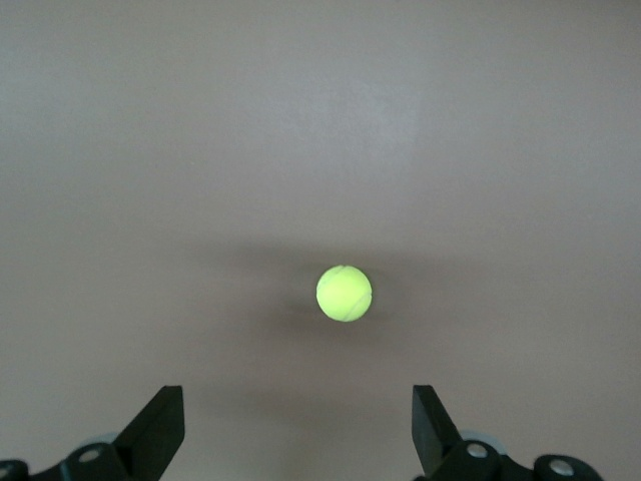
gripper pushed 60 cm where it points... still short of the tennis ball near (x=344, y=290)? Reply YES or NO. NO
left shift needed to align gripper with the tennis ball near (x=344, y=290)? Reply YES or NO. NO
